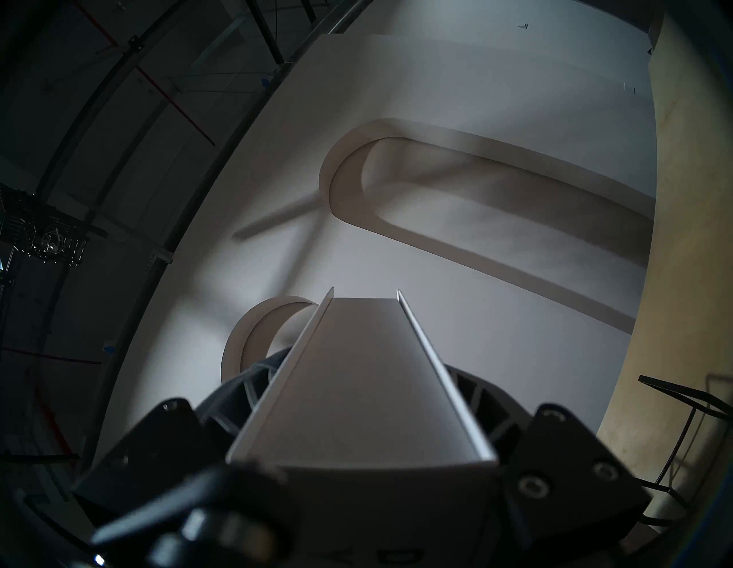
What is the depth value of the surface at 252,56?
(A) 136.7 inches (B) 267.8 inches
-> A
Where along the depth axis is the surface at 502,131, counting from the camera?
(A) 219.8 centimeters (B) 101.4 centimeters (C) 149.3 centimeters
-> C
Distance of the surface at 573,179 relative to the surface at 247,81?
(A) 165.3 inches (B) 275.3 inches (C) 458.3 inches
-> A
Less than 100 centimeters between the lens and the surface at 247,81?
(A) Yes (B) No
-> B
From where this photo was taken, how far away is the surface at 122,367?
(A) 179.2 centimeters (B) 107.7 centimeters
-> A
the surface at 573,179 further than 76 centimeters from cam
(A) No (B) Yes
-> B
